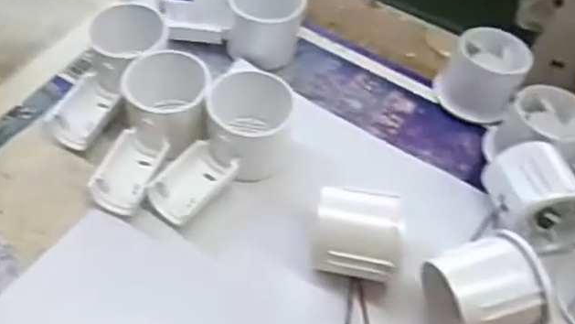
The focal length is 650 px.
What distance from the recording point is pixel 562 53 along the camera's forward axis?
0.507 m

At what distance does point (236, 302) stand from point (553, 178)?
213 millimetres

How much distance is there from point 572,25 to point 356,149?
17.7cm

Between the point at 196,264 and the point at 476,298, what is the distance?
0.165 meters

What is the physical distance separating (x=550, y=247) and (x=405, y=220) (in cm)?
9.2

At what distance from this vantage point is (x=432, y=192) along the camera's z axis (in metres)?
0.446

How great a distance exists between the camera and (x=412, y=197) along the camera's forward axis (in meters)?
0.444

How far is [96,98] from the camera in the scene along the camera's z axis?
0.463 metres

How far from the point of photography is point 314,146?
18.40 inches

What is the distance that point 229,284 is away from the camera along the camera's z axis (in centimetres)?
40.6

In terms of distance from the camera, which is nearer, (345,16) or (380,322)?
(380,322)

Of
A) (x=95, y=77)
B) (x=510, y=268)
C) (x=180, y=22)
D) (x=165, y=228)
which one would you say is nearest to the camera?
(x=510, y=268)

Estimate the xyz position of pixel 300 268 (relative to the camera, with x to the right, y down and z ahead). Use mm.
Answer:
(7, 67, 414)

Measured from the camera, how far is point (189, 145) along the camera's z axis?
1.425 feet

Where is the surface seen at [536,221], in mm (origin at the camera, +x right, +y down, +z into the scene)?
(155, 38, 435)

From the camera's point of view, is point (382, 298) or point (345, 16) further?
point (345, 16)

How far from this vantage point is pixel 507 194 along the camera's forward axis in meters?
0.429

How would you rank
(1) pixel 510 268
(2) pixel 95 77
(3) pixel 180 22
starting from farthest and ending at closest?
1. (3) pixel 180 22
2. (2) pixel 95 77
3. (1) pixel 510 268

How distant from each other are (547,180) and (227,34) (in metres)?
0.249

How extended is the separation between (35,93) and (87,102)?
5.1 cm

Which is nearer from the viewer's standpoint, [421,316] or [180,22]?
[421,316]

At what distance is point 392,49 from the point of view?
566 mm

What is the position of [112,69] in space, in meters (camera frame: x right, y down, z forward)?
(-0.128, -0.068, 0.461)
